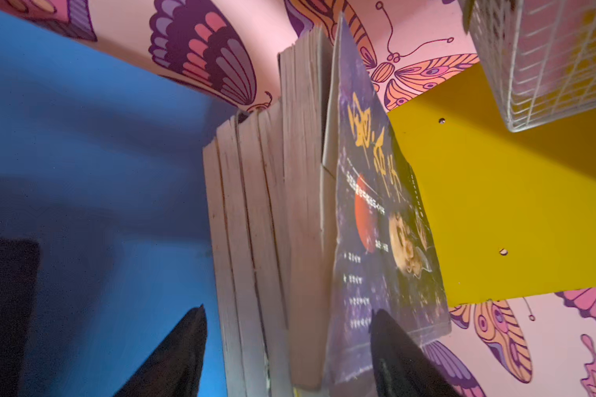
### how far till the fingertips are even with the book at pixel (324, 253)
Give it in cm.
0.8 centimetres

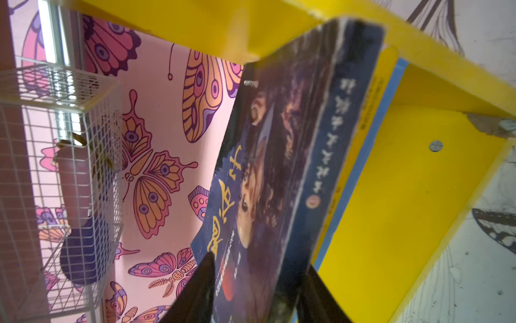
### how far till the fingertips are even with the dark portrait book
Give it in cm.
1.1 centimetres

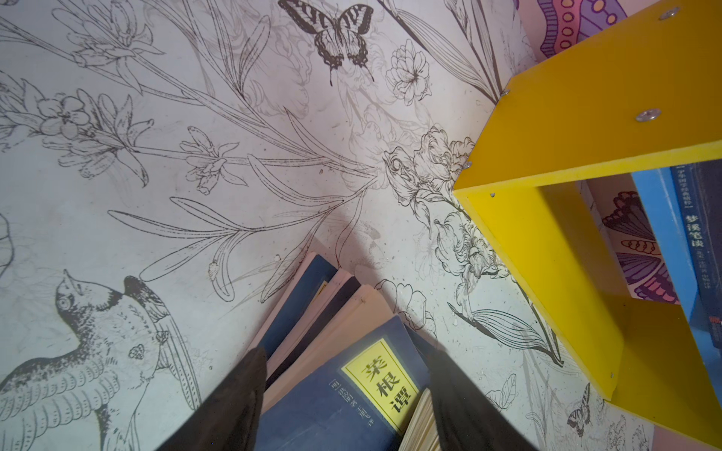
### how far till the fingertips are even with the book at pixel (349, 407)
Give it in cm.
3.3 centimetres

